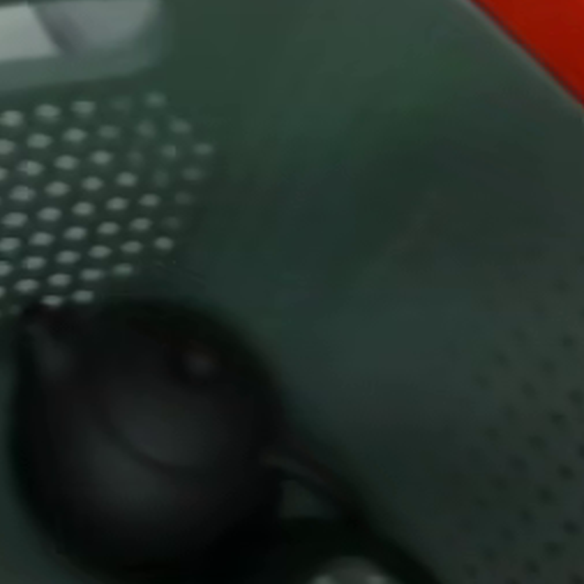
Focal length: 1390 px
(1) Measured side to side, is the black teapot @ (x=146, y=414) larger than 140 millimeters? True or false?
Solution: False.
